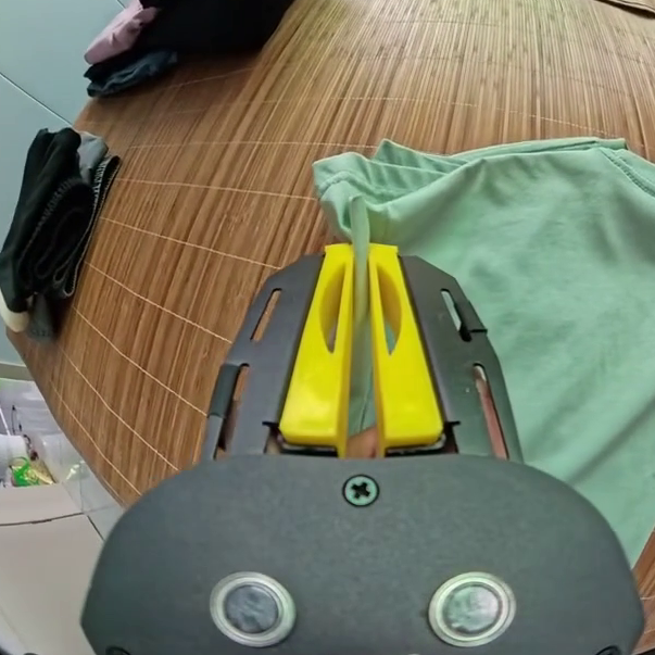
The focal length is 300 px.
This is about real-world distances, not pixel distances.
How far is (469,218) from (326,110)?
20.3cm

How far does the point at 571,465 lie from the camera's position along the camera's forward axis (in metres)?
0.161

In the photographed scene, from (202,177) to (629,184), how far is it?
44.3 centimetres

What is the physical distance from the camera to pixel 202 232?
1.031 ft

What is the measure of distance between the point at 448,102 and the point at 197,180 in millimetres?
305

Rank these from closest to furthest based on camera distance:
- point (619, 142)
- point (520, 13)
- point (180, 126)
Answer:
1. point (619, 142)
2. point (520, 13)
3. point (180, 126)

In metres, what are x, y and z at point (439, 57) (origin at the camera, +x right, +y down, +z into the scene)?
(0.116, -0.290, 0.224)

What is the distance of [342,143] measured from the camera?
25.7cm

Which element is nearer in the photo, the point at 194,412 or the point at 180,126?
the point at 194,412

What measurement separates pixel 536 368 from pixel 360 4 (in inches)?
20.20

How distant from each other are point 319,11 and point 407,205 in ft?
1.349

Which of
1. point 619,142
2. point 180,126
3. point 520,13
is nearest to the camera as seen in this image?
point 619,142

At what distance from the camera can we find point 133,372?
1.111 ft

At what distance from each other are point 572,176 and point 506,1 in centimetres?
31.0

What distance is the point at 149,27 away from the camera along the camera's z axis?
31.8cm

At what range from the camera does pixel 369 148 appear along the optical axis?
246 mm

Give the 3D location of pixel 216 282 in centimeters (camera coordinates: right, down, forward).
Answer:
(-11.4, -4.2, 29.8)

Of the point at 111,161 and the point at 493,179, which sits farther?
the point at 111,161

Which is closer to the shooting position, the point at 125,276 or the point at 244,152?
the point at 244,152

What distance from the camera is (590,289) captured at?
0.162m

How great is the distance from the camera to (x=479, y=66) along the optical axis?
207mm

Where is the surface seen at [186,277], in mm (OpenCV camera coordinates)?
(-157, -49, 316)

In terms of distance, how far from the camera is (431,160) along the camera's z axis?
0.675 ft
